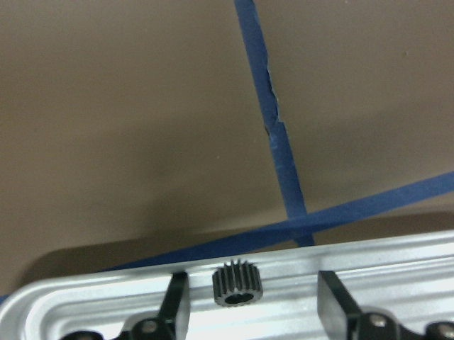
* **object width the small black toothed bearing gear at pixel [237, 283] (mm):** 21
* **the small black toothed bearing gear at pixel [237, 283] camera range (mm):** 138
